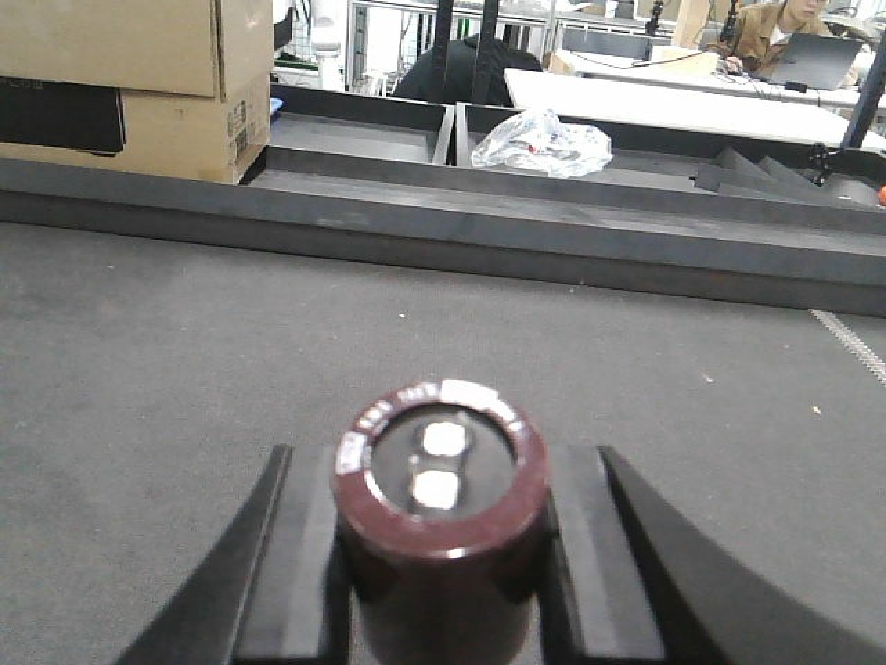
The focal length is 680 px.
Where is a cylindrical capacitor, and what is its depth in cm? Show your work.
Position in the image: (440, 464)
Edge pixels: (339, 522), (544, 522)
Size in pixels = 544 - 339 = 205 px
True size ≈ 2.7 cm
Depth = focal length × true size / size in pixels = 680 × 2.7 / 205 = 9.0 cm
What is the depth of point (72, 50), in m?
0.707
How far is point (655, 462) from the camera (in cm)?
53.3
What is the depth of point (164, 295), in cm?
67.4
